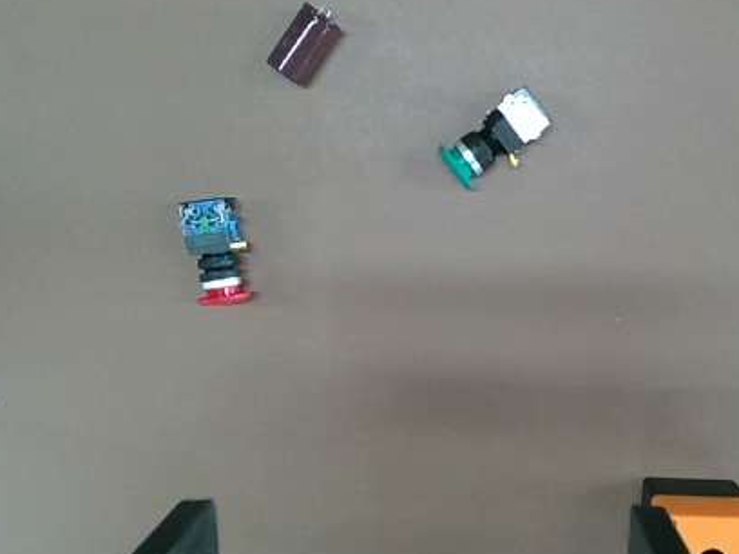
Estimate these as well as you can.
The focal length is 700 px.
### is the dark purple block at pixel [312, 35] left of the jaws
Yep.

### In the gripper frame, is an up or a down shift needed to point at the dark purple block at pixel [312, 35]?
Up.

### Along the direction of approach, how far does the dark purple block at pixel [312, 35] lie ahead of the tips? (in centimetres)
35.3 cm.

